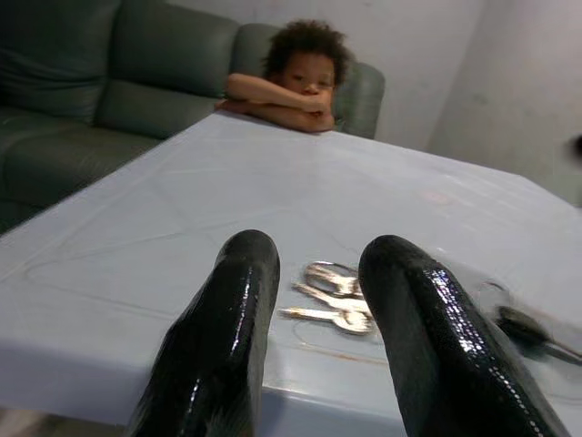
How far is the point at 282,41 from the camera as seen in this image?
0.870m

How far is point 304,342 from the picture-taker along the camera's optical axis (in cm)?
20.5

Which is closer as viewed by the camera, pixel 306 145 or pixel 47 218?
pixel 47 218

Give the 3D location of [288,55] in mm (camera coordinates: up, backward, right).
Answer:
(370, -854, -23)

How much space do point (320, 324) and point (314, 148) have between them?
0.533 meters

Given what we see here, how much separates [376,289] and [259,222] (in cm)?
24.1

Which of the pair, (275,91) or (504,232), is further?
(275,91)

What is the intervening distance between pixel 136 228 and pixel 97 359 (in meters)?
0.117

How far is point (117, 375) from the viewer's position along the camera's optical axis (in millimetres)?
168

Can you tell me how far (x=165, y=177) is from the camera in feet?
1.227

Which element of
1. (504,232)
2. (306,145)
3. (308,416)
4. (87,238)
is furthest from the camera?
(306,145)

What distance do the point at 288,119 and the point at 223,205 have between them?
522 millimetres

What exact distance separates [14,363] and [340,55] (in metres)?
0.839

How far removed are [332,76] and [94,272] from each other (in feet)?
2.478

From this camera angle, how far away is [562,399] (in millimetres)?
218

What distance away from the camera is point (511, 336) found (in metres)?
0.260

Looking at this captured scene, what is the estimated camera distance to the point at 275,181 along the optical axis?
0.448 m

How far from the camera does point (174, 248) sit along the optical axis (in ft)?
0.845

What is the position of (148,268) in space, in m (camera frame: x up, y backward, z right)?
(-0.034, -0.230, -0.094)

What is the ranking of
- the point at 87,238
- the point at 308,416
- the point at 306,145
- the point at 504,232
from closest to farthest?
the point at 308,416, the point at 87,238, the point at 504,232, the point at 306,145

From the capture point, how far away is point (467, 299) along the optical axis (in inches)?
2.77

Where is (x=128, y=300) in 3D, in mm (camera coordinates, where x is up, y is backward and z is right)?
(-47, -199, -93)

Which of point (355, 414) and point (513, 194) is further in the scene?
point (513, 194)
